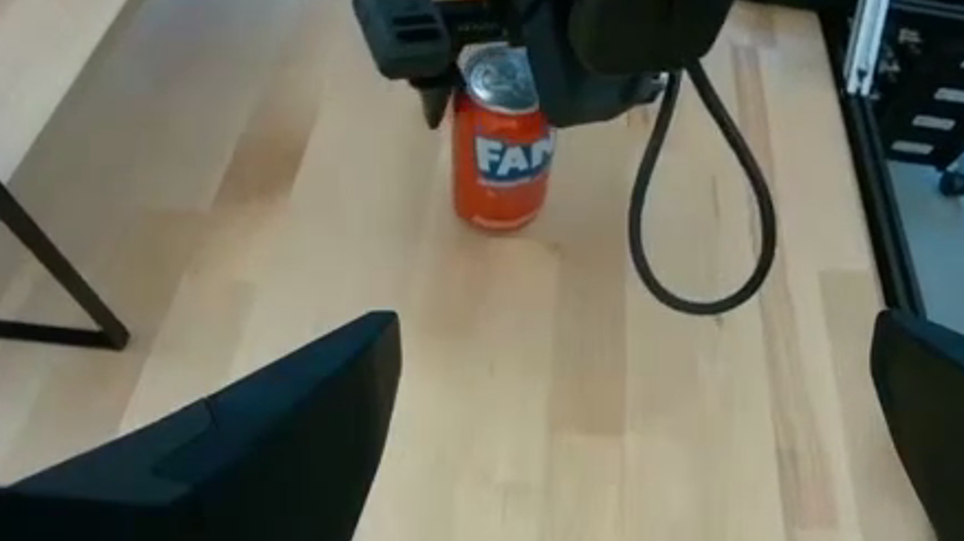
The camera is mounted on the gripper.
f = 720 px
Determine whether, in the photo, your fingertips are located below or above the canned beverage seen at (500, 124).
below

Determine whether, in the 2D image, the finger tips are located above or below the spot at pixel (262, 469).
above

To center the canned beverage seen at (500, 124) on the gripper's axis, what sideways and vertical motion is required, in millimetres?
left: 46 millimetres and down: 33 millimetres

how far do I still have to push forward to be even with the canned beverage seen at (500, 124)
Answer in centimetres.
29.7 centimetres

